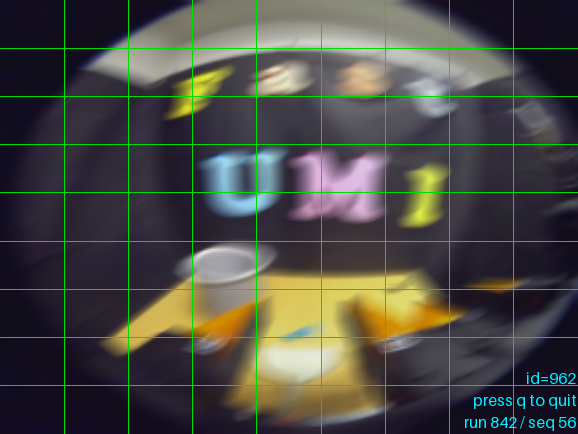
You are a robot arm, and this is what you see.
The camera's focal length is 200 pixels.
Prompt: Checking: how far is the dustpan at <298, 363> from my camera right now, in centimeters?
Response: Approximately 32.9 cm.

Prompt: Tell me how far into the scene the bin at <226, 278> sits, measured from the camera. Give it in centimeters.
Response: The camera is 38.6 cm from the bin at <226, 278>.

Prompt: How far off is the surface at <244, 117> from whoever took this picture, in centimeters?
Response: Depth: 67.8 cm.

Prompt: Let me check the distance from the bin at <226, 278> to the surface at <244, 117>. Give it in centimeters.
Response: Best guess: 68.2 cm.

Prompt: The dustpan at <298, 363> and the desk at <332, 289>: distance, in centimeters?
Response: approx 38.9 cm

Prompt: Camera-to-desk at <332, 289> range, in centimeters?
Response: The desk at <332, 289> sits about 68.2 cm away.

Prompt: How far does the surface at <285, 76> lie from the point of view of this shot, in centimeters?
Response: Depth: 63.3 cm.

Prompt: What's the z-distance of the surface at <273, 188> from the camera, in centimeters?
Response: Somewhere near 73.5 cm.

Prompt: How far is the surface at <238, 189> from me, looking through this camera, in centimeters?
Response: It's 74.6 cm away.

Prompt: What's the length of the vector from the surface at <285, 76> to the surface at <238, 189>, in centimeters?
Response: Best guess: 61.1 cm.

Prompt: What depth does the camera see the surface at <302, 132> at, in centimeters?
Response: 66.9 cm or so.

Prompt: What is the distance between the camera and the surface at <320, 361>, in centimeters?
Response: Roughly 32.9 cm from the viewpoint.

